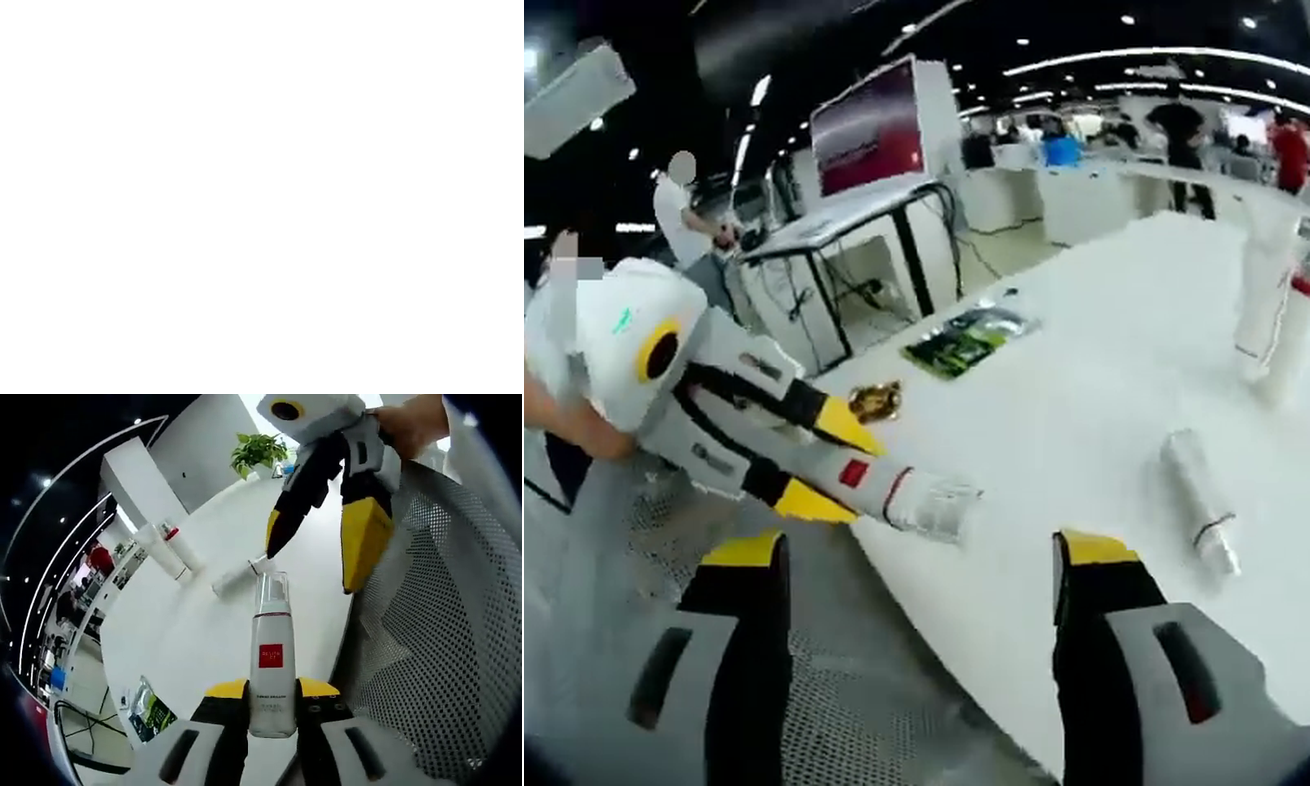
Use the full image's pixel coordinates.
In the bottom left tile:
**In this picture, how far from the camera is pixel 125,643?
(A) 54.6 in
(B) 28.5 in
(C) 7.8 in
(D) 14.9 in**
(D)

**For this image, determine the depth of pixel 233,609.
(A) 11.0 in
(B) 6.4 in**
(A)

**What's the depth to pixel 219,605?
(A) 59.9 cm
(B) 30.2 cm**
(B)

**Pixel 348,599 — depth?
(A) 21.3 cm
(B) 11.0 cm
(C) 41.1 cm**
(A)

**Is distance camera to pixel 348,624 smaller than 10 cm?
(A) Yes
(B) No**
(B)

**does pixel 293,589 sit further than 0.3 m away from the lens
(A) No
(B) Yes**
(A)

